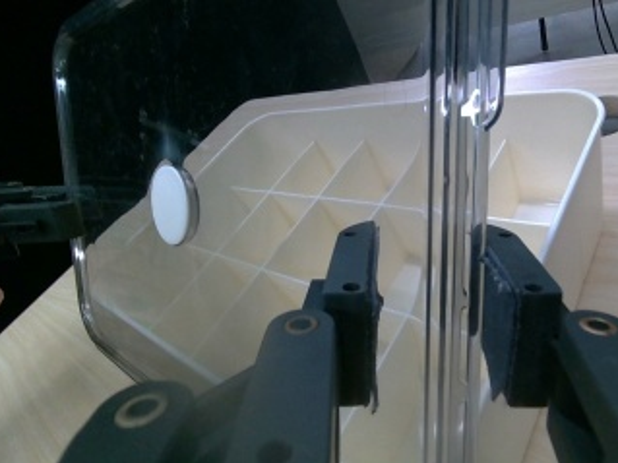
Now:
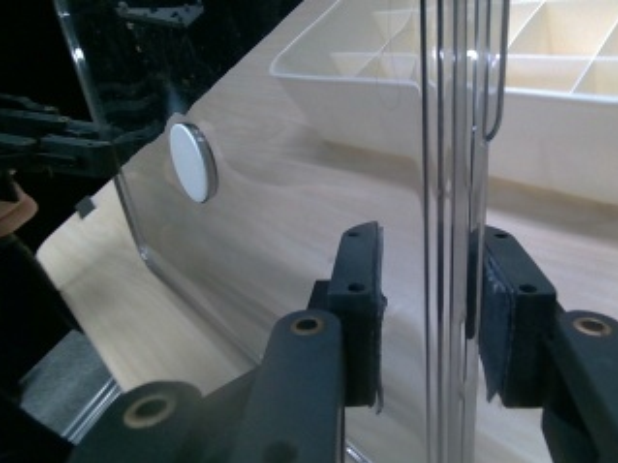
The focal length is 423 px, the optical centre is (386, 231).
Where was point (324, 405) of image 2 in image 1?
on the gripper
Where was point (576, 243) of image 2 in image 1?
out of view
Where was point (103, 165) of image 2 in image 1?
moved
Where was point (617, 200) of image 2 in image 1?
out of view
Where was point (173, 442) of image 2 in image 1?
on the gripper
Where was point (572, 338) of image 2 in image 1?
on the gripper
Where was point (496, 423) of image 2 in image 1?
out of view
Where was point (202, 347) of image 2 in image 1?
out of view
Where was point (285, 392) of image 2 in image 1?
on the gripper
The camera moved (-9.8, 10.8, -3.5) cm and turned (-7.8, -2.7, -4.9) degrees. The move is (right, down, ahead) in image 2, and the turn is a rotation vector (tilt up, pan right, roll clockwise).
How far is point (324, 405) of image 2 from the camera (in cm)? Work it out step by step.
In image 1: it moves with the camera, so can't triangulate
Estimated depth ≈ 5.2 cm
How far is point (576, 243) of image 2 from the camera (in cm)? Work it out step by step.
In image 1: out of view, so can't triangulate
Estimated depth ≈ 22.1 cm
